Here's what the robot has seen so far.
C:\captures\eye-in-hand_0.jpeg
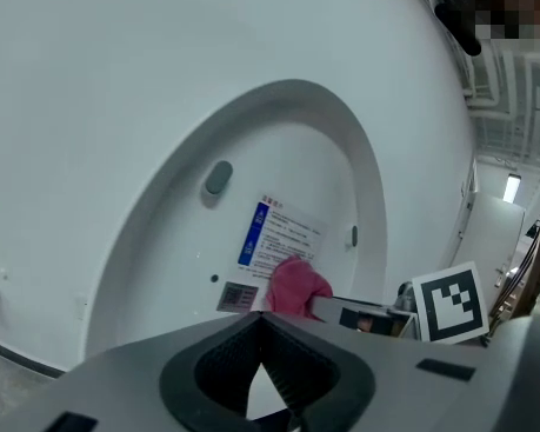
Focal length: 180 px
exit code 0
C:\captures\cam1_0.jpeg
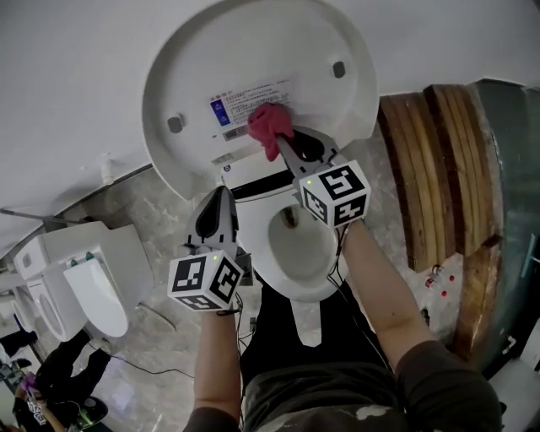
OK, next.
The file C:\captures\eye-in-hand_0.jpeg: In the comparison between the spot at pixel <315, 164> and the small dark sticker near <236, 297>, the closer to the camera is the small dark sticker near <236, 297>.
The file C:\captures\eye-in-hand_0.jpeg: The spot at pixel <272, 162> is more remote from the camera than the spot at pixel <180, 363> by 171 millimetres.
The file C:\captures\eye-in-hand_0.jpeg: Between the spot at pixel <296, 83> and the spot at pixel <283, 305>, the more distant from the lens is the spot at pixel <283, 305>.
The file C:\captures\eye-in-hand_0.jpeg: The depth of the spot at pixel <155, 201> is 139 millimetres.
